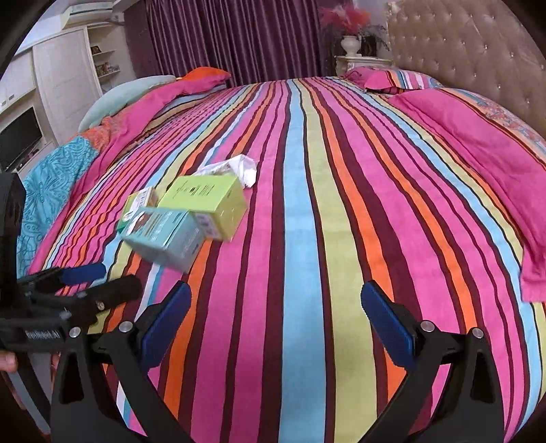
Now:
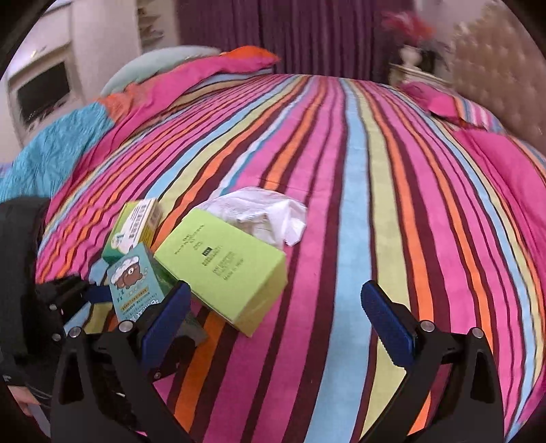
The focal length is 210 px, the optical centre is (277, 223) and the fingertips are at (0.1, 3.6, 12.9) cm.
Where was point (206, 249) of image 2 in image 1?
[191, 189]
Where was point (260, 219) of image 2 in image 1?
[225, 168]
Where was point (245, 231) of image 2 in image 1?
[216, 175]
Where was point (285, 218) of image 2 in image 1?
[239, 165]
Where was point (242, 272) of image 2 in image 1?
[214, 190]
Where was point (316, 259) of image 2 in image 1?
[268, 191]
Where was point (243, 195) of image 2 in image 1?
[213, 164]
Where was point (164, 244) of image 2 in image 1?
[164, 196]
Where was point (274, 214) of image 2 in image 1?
[233, 163]
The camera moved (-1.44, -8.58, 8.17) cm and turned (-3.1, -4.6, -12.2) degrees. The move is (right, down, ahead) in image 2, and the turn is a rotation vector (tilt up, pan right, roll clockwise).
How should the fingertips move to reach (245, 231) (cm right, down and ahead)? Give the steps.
Same point in image 1: (216, 175)
Lens distortion: small
Without the rotation = (216, 175) rotated by (3.1, 4.6, 12.2) degrees = (246, 154)
Shift in y = 154 - 231 = -77 px
Pixels from centre = 154 - 223 = -69 px
Depth = (focal length × move down - pixels from centre × move ahead) / shift = (210 × (-8.58) - (-69) × 8.17) / (-77) = (-1801.8 - (-563.73)) / (-77) = -1238.07 / (-77) = 16.1 cm
Right of the camera = (x - centre x) × depth / focal length = (245 - 277) × 16.1 / 210 = -2.5 cm
Down from the camera = (y - centre y) × depth / focal length = (231 - 223) × 16.1 / 210 = 0.6 cm
Offset = (right, down, depth) - fingertips = (-2.5, 0.6, 16.1) - (0.1, 3.6, 12.9) = (-2.6, -3.0, 3.2) cm
Between the fingers? no
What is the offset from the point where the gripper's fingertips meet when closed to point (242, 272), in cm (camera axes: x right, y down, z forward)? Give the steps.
Same point in image 1: (214, 190)
Lens distortion: small
Without the rotation = (214, 190) rotated by (3.1, 4.6, 12.2) degrees = (241, 168)
Shift in y = 168 - 272 = -104 px
Pixels from centre = 168 - 223 = -55 px
Depth = (focal length × move down - pixels from centre × move ahead) / shift = (210 × (-8.58) - (-55) × 8.17) / (-104) = (-1801.8 - (-449.35)) / (-104) = -1352.45 / (-104) = 13.0 cm
Right of the camera = (x - centre x) × depth / focal length = (242 - 277) × 13.0 / 210 = -2.2 cm
Down from the camera = (y - centre y) × depth / focal length = (272 - 223) × 13.0 / 210 = 3.0 cm
Offset = (right, down, depth) - fingertips = (-2.2, 3.0, 13.0) - (0.1, 3.6, 12.9) = (-2.3, -0.6, 0.1) cm
Between the fingers? maybe
